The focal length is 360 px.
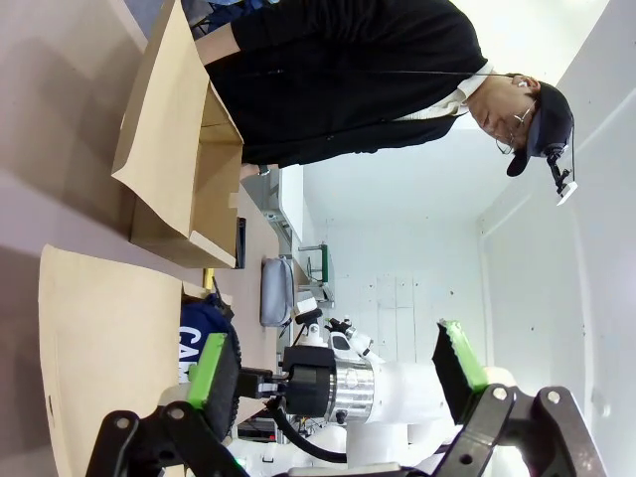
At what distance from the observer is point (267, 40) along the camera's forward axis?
1.887ft

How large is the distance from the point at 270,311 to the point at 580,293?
214.8cm

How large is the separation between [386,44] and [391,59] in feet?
0.097

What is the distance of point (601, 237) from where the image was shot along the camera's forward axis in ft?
5.827

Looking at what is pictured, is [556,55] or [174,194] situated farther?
[556,55]

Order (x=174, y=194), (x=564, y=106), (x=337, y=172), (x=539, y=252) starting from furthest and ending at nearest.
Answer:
(x=337, y=172), (x=539, y=252), (x=564, y=106), (x=174, y=194)

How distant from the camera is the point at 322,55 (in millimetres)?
607

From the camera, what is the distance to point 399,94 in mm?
631

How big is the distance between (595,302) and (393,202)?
2.465 metres

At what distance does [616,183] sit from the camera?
1608 mm

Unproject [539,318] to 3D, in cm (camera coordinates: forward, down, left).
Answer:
(253.6, 61.5, -182.0)

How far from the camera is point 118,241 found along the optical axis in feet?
1.300

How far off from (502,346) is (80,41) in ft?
12.427

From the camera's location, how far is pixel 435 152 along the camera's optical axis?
10.240 feet

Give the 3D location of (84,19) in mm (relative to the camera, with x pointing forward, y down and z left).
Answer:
(292, -257, 267)

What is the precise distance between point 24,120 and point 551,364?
3074mm

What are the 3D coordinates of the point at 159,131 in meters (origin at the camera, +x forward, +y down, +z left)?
(0.294, -0.101, 0.143)

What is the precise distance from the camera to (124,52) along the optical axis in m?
0.383

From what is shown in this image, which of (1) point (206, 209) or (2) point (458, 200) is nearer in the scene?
(1) point (206, 209)

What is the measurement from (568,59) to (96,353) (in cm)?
293.2

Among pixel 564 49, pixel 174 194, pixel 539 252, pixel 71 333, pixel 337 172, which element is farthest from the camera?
pixel 337 172

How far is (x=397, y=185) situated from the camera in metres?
3.632
